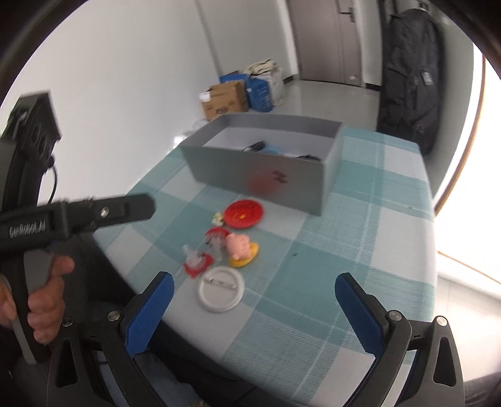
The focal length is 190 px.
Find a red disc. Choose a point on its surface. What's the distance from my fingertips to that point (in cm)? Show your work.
Where the fingertips would meet: at (257, 270), depth ≈ 12.9 cm
Red disc: at (244, 213), depth ≈ 19.8 cm
Forward = object depth - fingertip depth = 19.8 - 12.9 = 6.9 cm
Right of the fingertips ≈ -1.2 cm
Down from the fingertips ≈ -4.0 cm
Total distance = sqrt(forward^2 + right^2 + down^2) = sqrt(6.9^2 + (-1.2)^2 + (-4.0)^2) = 8.1 cm
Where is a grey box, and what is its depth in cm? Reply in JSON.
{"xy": [287, 180], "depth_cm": 17.2}
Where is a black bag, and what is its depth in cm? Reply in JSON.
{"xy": [400, 110], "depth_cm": 31.3}
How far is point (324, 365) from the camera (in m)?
0.100
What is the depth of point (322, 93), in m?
1.594
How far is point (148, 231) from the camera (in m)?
0.217
